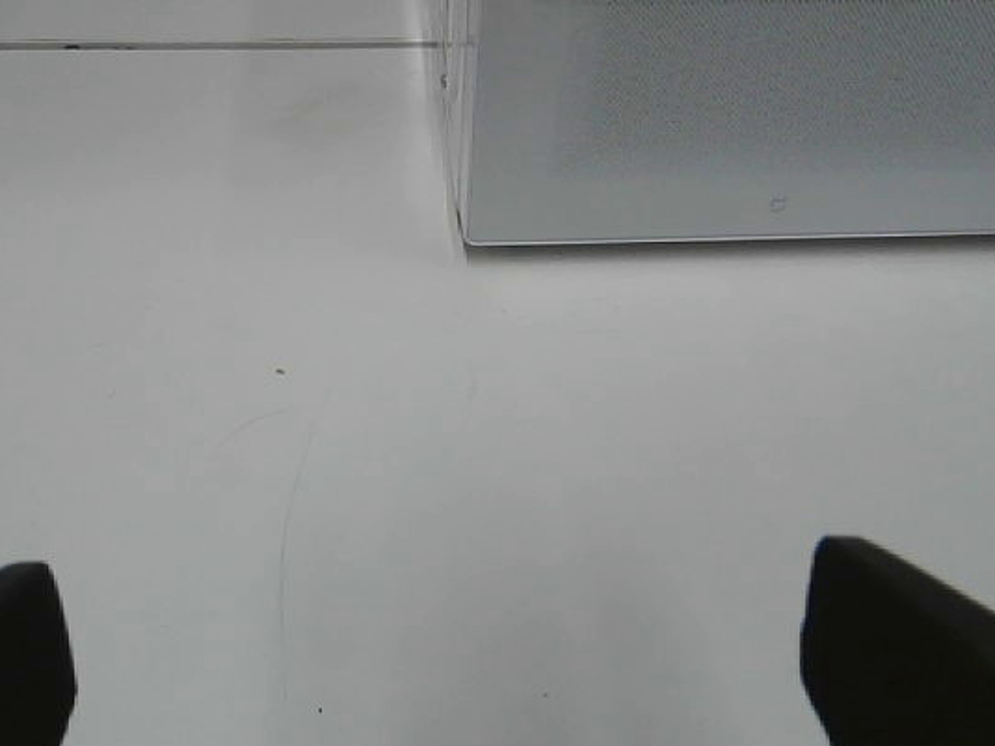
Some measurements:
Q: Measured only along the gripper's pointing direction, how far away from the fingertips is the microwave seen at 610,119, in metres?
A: 0.400 metres
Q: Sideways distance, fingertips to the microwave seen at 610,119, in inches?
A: 3.8 inches right
